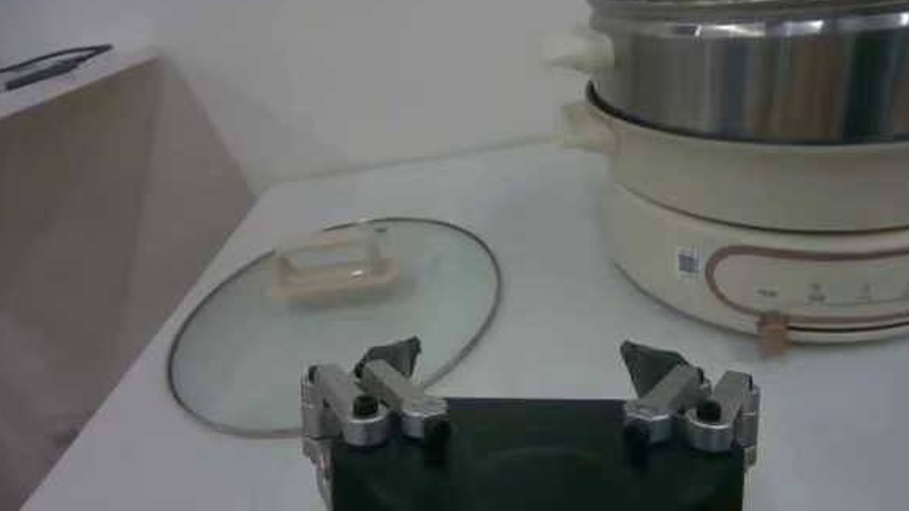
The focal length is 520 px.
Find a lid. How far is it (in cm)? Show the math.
Location: (371, 283)
Endpoints: (169, 382), (496, 264)
Size in pixels = √((496 − 169)² + (382 − 264)²) = 348 px
Actual size ≈ 27.9 cm
Distance = focal length × actual size ÷ size in pixels = 520 × 27.9 ÷ 348 = 41.7 cm
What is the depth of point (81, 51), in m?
0.596
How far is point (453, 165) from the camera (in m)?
0.695
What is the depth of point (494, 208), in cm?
58.0
